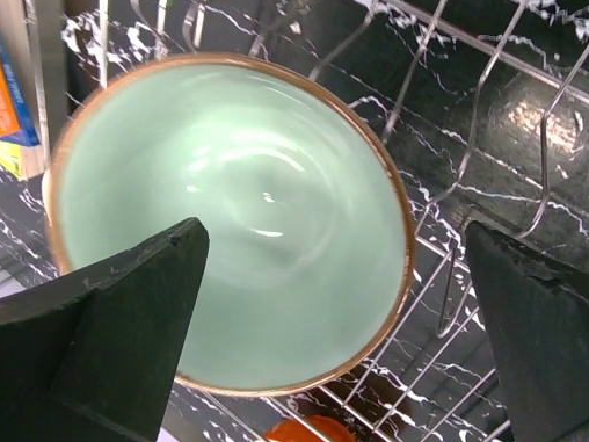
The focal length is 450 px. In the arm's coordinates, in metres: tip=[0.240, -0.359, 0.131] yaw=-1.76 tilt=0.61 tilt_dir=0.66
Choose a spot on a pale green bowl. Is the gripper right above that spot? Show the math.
Pale green bowl: at (225, 223)
Spot straight below the gripper: (443, 116)
Error right in the image ≈ -0.050 m
Error up in the image ≈ -0.016 m
Image right, in the arm's axes = (cos(yaw), sin(yaw)) = (cos(-1.76), sin(-1.76)) = (-0.188, -0.982)
Image up, in the arm's axes = (-sin(yaw), cos(yaw)) = (0.982, -0.188)
Move = error right × image right + error up × image up = -0.050 × (-0.188, -0.982) + (-0.016) × (0.982, -0.188) = (-0.006, 0.052) m
Goal = tip + move = (0.240, -0.359) + (-0.006, 0.052) = (0.234, -0.307) m
Distance to move = √((-0.006)² + 0.052²) = 0.052 m
Lined up (within 0.02 m)? 0.052 ≥ 0.02, so no
